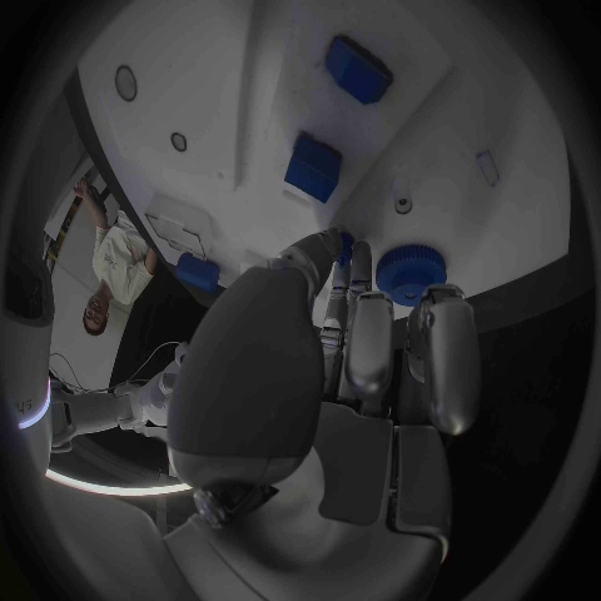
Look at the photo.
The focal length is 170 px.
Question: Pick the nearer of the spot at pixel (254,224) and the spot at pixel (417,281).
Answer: Depth-wise, of the spot at pixel (254,224) and the spot at pixel (417,281), the nearer is the spot at pixel (417,281).

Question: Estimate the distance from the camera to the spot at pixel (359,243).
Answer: Relative to the camera, the spot at pixel (359,243) sits at a depth of 12.1 cm.

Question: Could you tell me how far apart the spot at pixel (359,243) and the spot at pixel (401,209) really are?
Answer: Going straight from the spot at pixel (359,243) to the spot at pixel (401,209) covers 4.9 cm.

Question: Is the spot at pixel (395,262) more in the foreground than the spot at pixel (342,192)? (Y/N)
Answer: N

